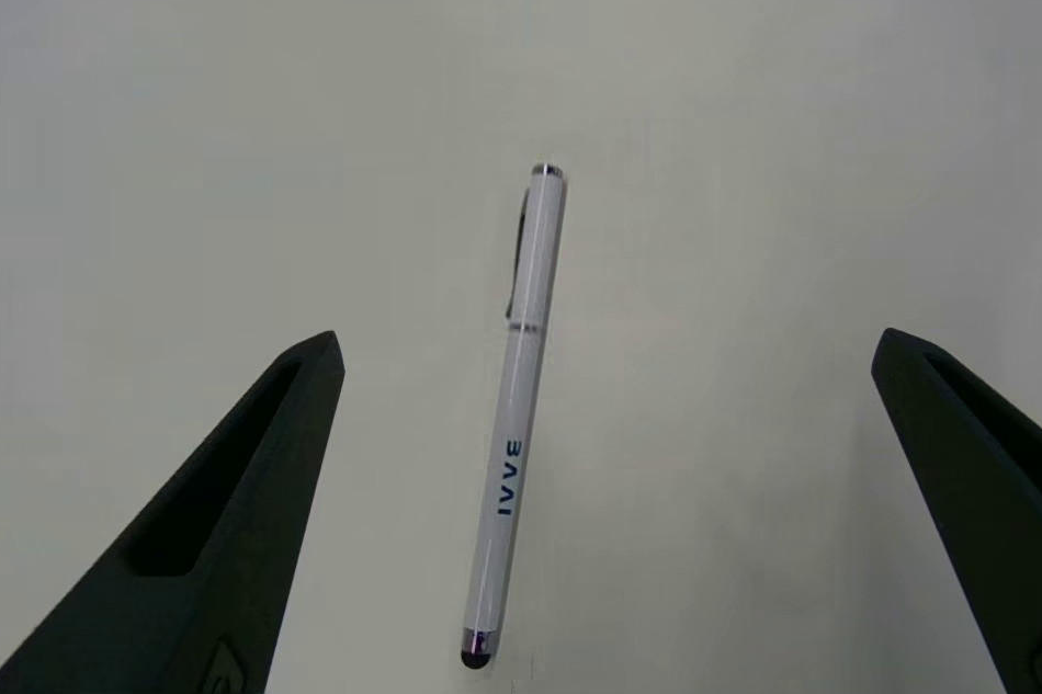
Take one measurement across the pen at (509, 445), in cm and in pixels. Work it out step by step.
True size ≈ 14.2 cm
Opposite edges: (478, 668), (549, 164)
Size in pixels = √((549 - 478)² + (668 - 164)²) = 509 px
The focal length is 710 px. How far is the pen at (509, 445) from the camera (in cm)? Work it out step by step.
Depth = focal length × true size / size in pixels = 710 × 14.2 / 509 = 19.8 cm
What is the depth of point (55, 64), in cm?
25.0
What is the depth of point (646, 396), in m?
0.20
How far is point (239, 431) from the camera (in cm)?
9.4
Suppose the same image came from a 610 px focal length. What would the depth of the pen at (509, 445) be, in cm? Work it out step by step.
Depth = focal length × true size / size in pixels = 610 × 14.2 / 509 = 17.0 cm
